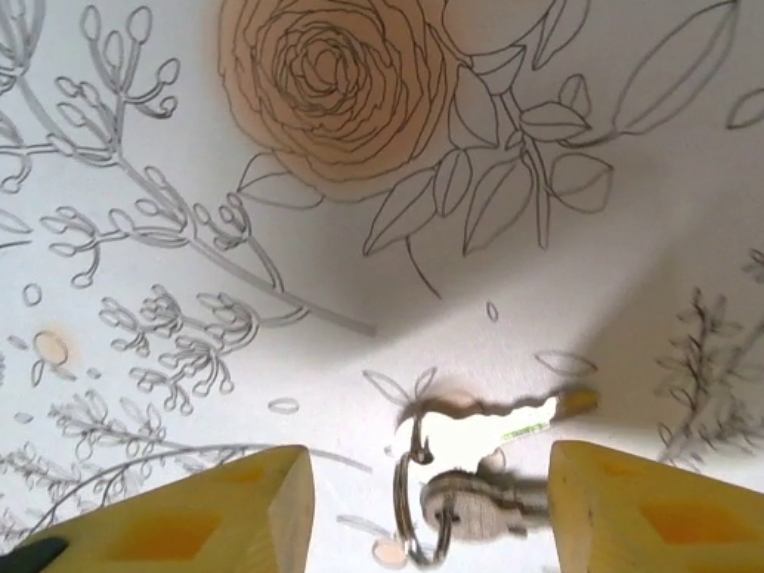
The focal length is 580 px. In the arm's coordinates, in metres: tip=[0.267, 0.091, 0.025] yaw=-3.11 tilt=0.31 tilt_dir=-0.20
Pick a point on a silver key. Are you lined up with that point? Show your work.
Silver key: at (489, 511)
Spot straight below the gripper: (454, 413)
Offset right in the image ≈ 0.007 m
Offset up in the image ≈ -0.023 m
Image right, in the arm's axes = (cos(yaw), sin(yaw)) = (cos(-3.11), sin(-3.11)) = (-1.000, -0.032)
Image up, in the arm's axes = (-sin(yaw), cos(yaw)) = (0.032, -1.000)
Move = offset right × image right + offset up × image up = 0.007 × (-1.000, -0.032) + (-0.023) × (0.032, -1.000) = (-0.008, 0.023) m
New position = tip + move = (0.267, 0.091) + (-0.008, 0.023) = (0.259, 0.114) m
Length of the move = √((-0.008)² + 0.023²) = 0.024 m
Lined up (within 0.02 m)? 0.024 ≥ 0.02, so no
